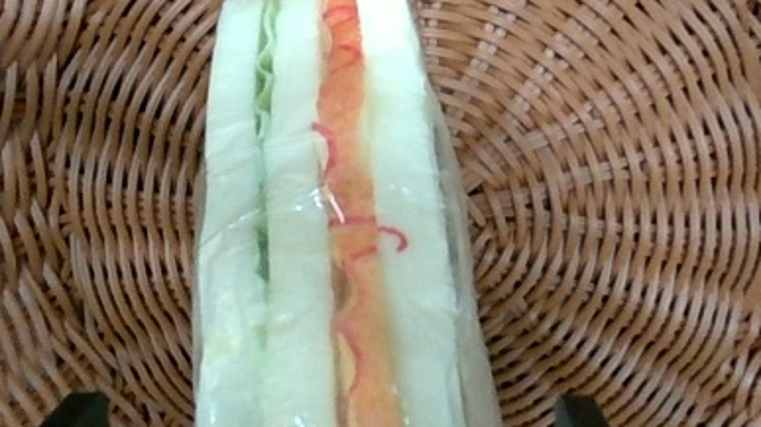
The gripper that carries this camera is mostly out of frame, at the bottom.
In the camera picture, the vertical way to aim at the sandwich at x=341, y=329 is up.
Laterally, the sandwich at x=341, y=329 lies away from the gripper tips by 0.3 cm to the right.
